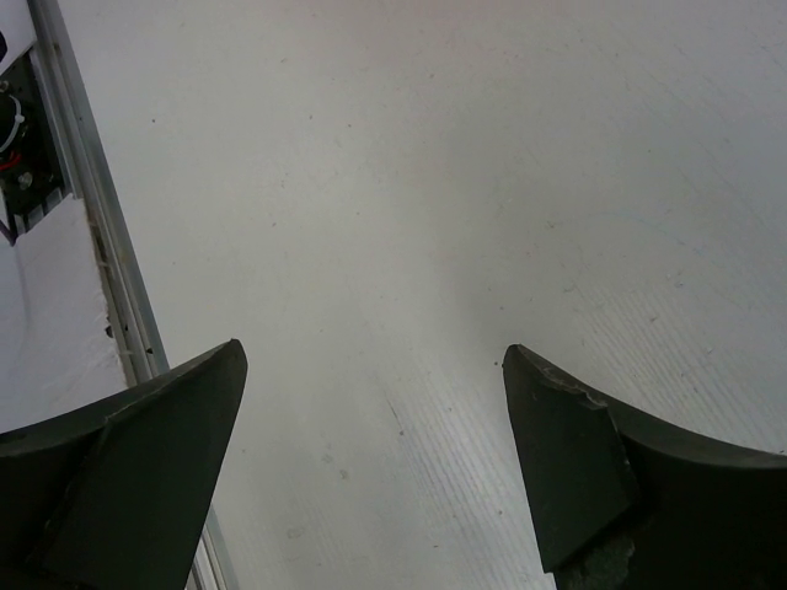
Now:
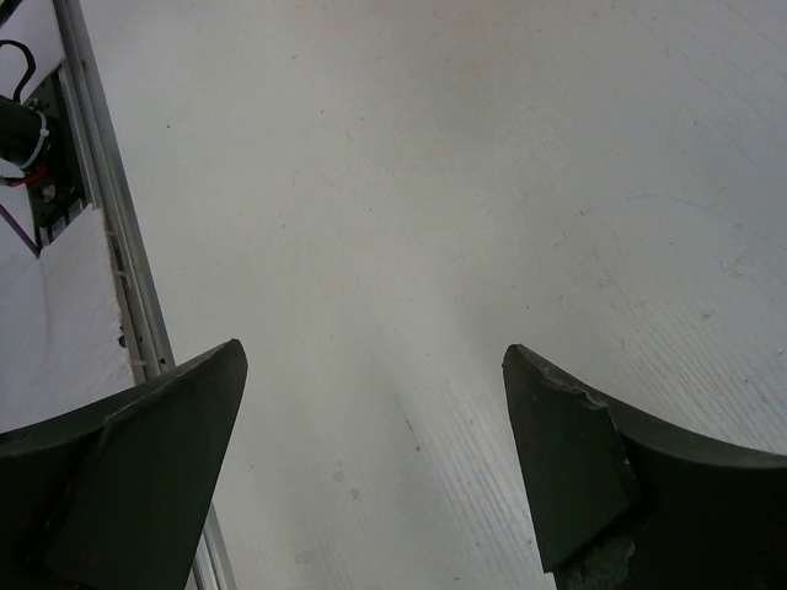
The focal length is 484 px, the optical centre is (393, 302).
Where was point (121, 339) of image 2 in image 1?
[108, 330]
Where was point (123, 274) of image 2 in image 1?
[107, 265]
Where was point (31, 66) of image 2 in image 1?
[3, 49]
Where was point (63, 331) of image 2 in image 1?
[44, 320]
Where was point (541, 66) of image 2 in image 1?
[518, 90]
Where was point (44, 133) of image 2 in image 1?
[20, 119]
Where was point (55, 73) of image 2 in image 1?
[26, 55]
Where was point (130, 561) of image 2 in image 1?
on the gripper
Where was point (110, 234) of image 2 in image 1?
[91, 224]
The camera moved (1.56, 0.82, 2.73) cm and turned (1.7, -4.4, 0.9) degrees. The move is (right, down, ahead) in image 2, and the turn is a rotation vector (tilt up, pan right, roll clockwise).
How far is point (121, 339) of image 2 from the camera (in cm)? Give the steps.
In image 1: (108, 330)
Lens distortion: small
Without the rotation = (108, 330) rotated by (-1.7, 4.4, -0.9) degrees = (156, 347)
Disparity in x = 156 − 121 = 35 px
Pixels from centre = 156 − 393 = -237 px
Depth = (focal length × move right − pixels from centre × move ahead) / disparity = (484 × 1.56 − (-237) × 2.73) / 35 = (755.04 − (-647.01)) / 35 = 1402.05 / 35 = 40.1 cm
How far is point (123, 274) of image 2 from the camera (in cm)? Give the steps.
In image 1: (107, 265)
Lens distortion: small
Without the rotation = (107, 265) rotated by (-1.7, 4.4, -0.9) degrees = (155, 285)
Disparity in x = 155 − 123 = 32 px
Pixels from centre = 155 − 393 = -238 px
Depth = (focal length × move right − pixels from centre × move ahead) / disparity = (484 × 1.56 − (-238) × 2.73) / 32 = (755.04 − (-649.74)) / 32 = 1404.78 / 32 = 43.9 cm
